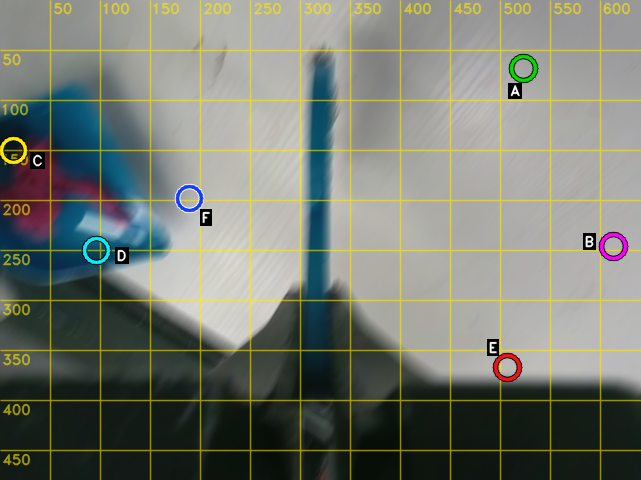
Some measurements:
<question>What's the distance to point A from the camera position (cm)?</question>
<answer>24.6</answer>
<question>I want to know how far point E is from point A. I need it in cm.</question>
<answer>24.3</answer>
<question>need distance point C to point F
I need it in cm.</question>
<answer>12.1</answer>
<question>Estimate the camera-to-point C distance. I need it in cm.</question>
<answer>29.7</answer>
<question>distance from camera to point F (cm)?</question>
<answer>33.8</answer>
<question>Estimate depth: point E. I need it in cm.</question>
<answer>36.7</answer>
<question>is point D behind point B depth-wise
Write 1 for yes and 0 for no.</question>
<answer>1</answer>
